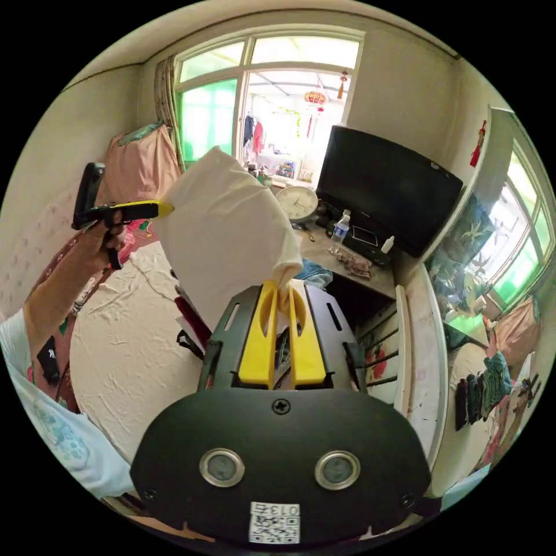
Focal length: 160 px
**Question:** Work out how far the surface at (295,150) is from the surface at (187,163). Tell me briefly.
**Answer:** approx 8.7 ft

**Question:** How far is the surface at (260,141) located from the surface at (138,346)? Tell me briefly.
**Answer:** That's roughly 13.4 ft.

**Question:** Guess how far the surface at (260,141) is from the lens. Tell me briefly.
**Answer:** Depth: 9.1 ft.

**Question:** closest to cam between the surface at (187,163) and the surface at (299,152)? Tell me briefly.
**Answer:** The surface at (187,163), it seems.

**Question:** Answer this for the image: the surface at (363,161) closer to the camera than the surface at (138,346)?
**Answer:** no

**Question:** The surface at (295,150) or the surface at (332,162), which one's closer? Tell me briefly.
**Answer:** Closer: the surface at (332,162)

